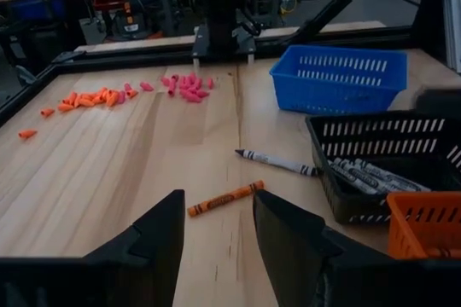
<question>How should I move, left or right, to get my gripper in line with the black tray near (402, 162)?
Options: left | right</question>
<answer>right</answer>
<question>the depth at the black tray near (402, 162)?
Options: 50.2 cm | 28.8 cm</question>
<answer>28.8 cm</answer>
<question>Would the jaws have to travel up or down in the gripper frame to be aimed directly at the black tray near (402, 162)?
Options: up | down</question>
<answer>down</answer>
